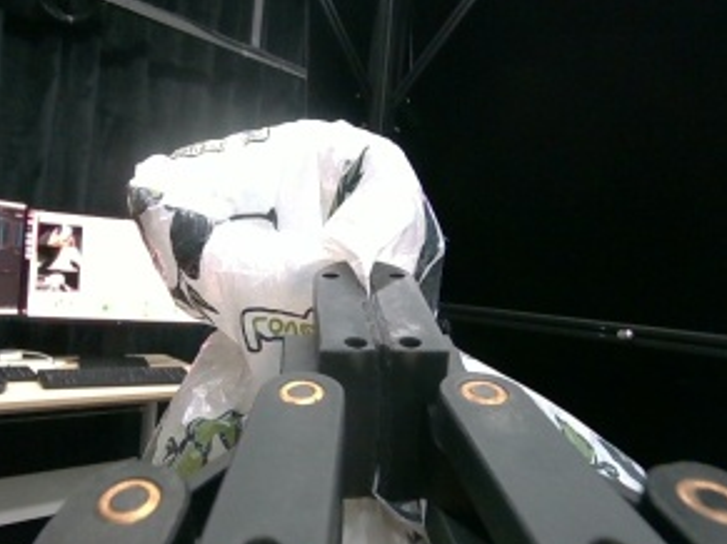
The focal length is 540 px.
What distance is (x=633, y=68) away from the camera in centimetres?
117.0

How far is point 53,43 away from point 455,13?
136.1cm

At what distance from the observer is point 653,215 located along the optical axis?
1.12 meters

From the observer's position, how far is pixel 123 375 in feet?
4.98

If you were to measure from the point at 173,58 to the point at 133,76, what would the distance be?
0.20m

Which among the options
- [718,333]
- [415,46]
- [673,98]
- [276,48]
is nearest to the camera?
[718,333]

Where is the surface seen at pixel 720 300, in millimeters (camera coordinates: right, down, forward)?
(627, 51, 1025)

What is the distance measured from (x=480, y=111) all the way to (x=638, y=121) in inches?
15.33

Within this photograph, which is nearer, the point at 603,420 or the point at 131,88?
the point at 603,420

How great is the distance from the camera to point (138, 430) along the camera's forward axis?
74.32 inches

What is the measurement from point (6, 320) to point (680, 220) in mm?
1870

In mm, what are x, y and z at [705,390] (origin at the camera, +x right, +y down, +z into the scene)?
(603, 211, 1024)

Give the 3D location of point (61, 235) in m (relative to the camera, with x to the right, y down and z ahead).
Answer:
(-0.947, -0.114, 1.605)

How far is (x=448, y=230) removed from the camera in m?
1.49

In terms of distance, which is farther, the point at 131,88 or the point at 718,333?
the point at 131,88

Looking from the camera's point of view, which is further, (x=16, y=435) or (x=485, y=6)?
(x=16, y=435)

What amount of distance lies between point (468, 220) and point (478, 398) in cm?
139.2

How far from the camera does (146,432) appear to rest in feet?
5.99

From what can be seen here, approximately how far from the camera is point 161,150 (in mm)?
2084

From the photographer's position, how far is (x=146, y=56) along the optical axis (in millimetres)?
2028

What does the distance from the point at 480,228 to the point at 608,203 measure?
0.31m

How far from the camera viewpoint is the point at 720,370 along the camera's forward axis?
1010 mm

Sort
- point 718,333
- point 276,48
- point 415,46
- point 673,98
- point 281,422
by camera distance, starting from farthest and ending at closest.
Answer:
point 276,48 > point 415,46 > point 673,98 > point 718,333 > point 281,422
